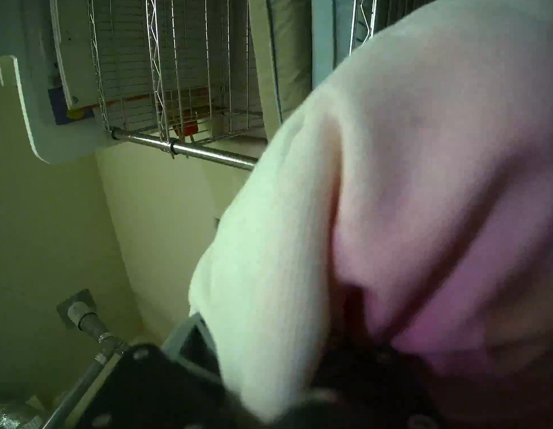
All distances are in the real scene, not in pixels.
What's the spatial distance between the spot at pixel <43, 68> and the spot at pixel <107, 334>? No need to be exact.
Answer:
Around 1.9 m.
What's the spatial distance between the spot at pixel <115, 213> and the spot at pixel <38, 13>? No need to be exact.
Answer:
Around 1.7 m.
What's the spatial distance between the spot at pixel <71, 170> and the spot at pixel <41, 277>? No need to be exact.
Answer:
Around 0.8 m.
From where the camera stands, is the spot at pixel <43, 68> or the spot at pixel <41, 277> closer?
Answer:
The spot at pixel <43, 68>, I think.
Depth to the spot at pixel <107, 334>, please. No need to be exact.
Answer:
It's about 1.8 m away.
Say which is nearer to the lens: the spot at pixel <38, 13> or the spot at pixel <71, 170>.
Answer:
The spot at pixel <38, 13> is closer to the camera.
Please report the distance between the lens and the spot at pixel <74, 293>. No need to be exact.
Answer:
It's roughly 1.9 m from the lens.
